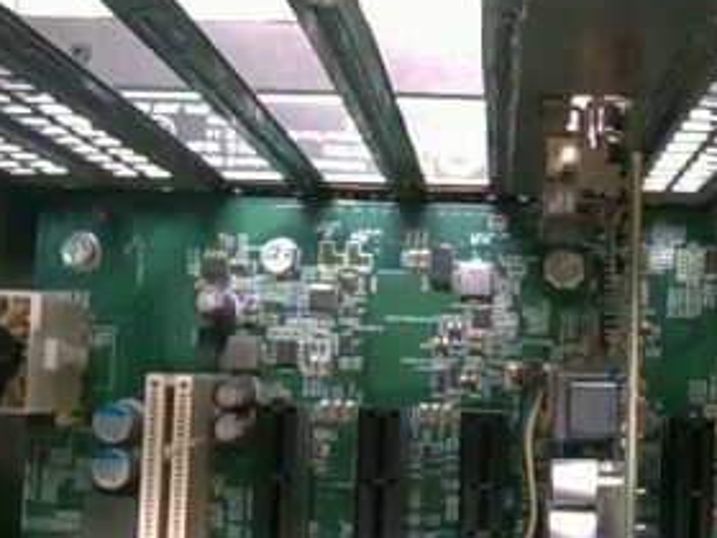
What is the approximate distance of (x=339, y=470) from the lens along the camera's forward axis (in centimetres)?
20.6

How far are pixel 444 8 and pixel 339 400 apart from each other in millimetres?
108

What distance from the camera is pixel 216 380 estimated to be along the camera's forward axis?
20.6 centimetres

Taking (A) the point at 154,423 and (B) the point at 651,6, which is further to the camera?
(A) the point at 154,423

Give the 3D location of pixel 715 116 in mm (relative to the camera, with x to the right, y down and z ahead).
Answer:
(50, -21, 138)

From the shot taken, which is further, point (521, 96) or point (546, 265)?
point (546, 265)

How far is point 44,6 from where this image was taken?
0.398 feet

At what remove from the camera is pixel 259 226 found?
0.706 ft

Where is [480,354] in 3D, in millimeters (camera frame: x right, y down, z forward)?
(25, 18, 205)

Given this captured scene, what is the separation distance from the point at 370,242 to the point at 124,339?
0.180 ft

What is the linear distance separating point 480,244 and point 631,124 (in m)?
0.068

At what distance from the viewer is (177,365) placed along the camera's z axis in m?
0.213

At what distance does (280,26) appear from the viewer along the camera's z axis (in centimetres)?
12.3

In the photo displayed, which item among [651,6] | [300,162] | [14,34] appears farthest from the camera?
[300,162]

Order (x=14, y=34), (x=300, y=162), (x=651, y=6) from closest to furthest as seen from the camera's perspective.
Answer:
(x=651, y=6), (x=14, y=34), (x=300, y=162)

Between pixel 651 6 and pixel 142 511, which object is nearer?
pixel 651 6

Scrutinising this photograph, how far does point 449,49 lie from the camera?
0.131 metres

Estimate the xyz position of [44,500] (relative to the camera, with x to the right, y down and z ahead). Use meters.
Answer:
(-0.064, 0.048, 0.213)

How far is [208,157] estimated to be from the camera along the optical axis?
0.192 metres

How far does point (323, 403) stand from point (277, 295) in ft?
0.080

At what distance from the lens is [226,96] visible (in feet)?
0.491

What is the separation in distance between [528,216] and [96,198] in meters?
0.091

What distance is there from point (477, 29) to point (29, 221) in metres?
0.130
